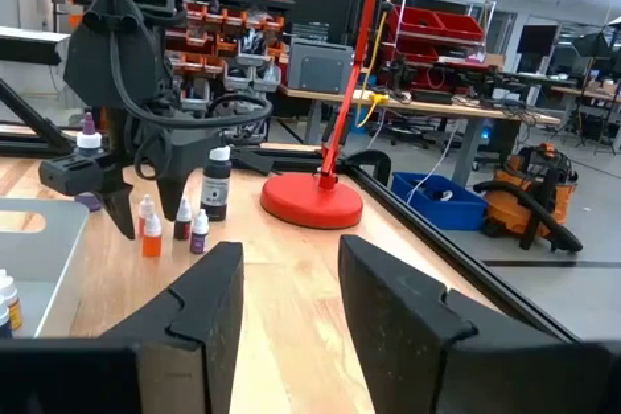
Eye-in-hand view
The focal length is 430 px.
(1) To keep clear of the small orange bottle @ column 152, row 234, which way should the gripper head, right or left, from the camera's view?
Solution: right
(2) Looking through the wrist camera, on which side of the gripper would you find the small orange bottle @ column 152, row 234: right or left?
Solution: left
